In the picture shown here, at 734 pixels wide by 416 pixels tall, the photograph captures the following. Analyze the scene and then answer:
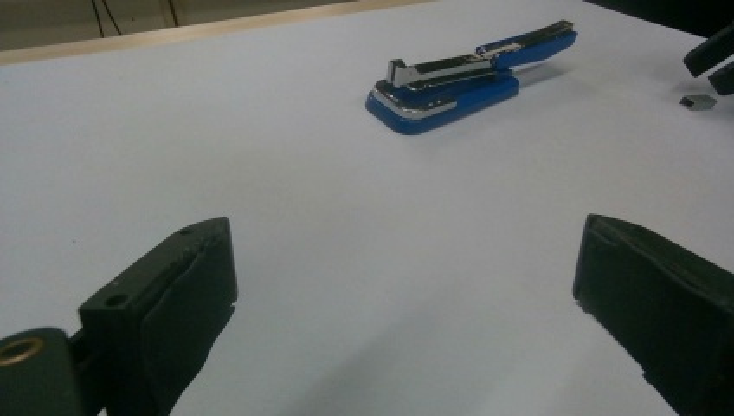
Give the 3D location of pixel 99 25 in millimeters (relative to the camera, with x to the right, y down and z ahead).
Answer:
(-814, -557, 1133)

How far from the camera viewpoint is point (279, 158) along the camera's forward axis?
0.24 m

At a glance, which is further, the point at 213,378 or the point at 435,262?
the point at 435,262

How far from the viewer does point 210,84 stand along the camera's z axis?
30.2 cm

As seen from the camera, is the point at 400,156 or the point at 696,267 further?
the point at 400,156

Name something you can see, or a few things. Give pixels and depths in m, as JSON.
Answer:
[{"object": "blue stapler", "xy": [459, 82], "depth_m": 0.297}]

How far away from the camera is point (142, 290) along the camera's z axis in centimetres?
6.2

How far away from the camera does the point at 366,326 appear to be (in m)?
0.16

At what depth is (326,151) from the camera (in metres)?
0.25

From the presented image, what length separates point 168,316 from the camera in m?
0.07

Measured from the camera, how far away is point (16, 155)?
225mm

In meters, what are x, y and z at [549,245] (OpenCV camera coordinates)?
(0.099, 0.020, 0.203)

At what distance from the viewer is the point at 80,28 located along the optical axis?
1117 mm

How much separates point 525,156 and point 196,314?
241mm

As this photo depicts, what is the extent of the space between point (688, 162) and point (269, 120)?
30.3 centimetres

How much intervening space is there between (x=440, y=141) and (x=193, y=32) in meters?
0.34

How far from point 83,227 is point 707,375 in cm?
23.9

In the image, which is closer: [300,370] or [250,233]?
[300,370]
